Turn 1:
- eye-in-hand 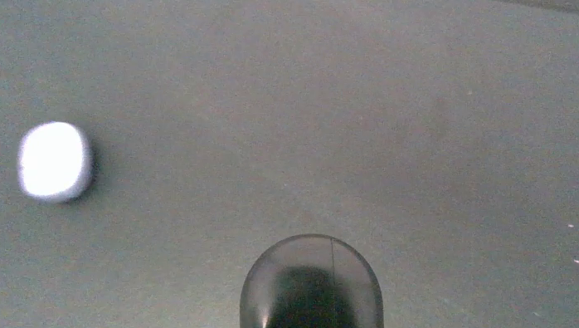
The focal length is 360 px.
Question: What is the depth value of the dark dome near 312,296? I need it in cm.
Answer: 9 cm

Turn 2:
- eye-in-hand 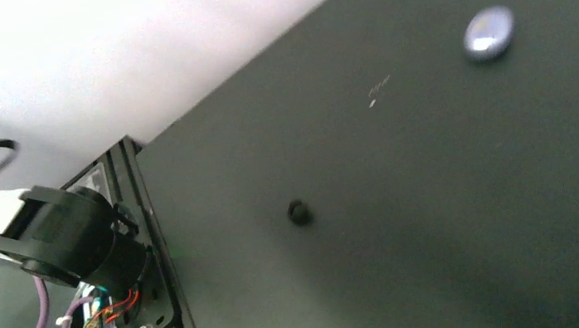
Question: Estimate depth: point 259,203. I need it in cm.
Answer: 42 cm

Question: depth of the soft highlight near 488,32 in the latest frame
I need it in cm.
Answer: 38 cm

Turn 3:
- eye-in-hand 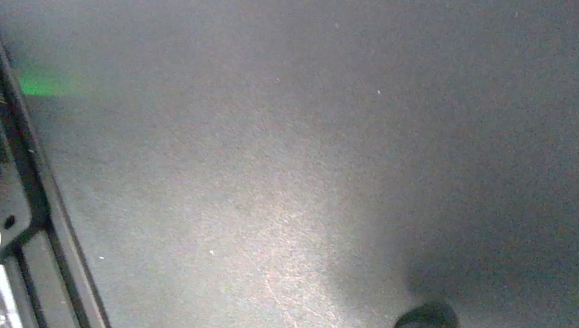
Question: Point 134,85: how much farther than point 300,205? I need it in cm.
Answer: 4 cm

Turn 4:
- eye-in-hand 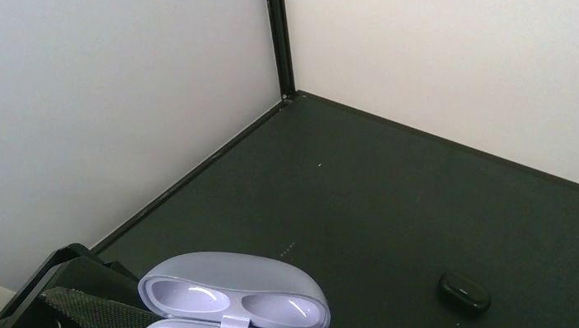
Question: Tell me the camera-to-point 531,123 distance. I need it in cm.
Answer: 59 cm

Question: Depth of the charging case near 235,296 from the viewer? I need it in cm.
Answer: 11 cm

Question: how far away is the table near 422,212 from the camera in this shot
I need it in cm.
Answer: 59 cm

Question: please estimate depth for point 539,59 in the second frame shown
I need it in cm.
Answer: 36 cm

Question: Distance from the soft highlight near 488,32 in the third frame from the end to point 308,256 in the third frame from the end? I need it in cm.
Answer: 31 cm

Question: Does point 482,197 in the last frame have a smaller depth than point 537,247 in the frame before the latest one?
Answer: No

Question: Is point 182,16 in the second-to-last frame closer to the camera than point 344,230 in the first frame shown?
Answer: Yes

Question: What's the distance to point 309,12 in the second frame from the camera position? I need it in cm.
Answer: 64 cm

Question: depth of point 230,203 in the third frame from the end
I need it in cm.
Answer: 44 cm

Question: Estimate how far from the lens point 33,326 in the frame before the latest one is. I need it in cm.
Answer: 21 cm

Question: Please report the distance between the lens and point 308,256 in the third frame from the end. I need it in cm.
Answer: 35 cm

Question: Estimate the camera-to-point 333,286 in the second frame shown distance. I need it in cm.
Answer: 32 cm

